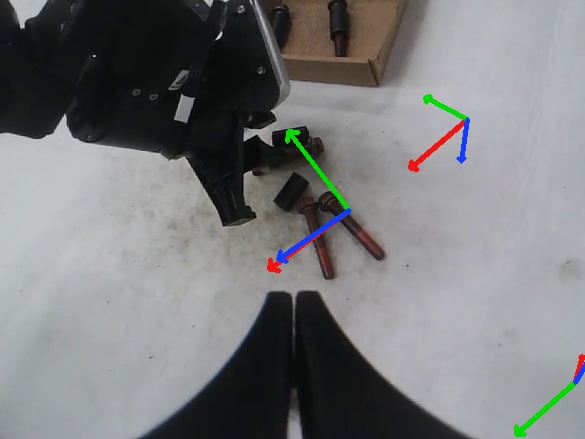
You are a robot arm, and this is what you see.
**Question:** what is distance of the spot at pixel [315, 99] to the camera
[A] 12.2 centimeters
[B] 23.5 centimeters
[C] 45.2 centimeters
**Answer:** [C]

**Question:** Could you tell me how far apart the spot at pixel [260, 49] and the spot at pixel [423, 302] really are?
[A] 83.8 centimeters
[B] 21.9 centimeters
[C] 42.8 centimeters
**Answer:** [B]

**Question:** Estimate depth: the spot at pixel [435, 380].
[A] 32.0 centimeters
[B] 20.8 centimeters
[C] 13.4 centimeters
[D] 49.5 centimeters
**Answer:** [A]

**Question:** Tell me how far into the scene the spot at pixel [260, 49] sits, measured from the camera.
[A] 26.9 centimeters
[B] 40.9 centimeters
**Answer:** [A]

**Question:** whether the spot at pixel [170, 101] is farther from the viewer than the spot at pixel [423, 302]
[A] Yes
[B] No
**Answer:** [B]

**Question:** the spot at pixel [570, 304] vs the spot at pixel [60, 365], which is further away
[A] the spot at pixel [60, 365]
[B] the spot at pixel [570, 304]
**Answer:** [A]

